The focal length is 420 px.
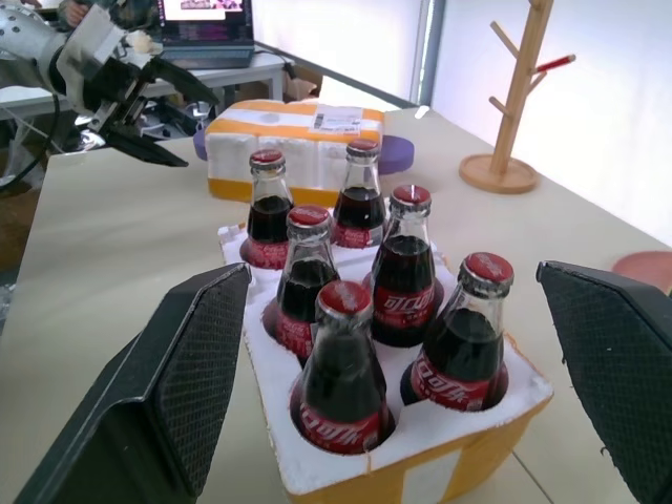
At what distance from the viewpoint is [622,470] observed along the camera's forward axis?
71mm

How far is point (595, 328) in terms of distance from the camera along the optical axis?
0.260 ft

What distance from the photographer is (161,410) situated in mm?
59

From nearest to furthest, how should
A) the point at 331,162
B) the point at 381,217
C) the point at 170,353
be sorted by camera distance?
the point at 170,353 < the point at 381,217 < the point at 331,162

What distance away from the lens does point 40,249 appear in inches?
20.54

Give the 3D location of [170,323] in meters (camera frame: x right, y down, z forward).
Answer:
(-0.026, 0.012, 0.068)

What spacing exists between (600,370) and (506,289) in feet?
0.478

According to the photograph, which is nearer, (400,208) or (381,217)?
(400,208)

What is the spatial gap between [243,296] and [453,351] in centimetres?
17.8

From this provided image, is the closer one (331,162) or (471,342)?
(471,342)

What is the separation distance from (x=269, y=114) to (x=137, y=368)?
62.2 cm

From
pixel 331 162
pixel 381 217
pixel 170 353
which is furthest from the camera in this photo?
pixel 331 162

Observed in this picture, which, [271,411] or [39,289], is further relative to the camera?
[39,289]

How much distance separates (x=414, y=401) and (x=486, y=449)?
5.0cm

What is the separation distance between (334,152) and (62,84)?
1.028ft

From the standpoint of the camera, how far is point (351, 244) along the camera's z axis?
389mm

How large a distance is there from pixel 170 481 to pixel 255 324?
244 millimetres

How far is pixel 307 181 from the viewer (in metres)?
0.585

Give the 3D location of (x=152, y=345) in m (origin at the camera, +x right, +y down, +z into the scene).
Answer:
(-0.028, 0.015, 0.064)

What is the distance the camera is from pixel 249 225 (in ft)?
1.183

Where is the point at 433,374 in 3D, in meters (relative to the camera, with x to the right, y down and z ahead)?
(0.063, 0.075, 0.253)

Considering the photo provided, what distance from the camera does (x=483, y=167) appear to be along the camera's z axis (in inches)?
29.11

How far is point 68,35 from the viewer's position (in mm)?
388
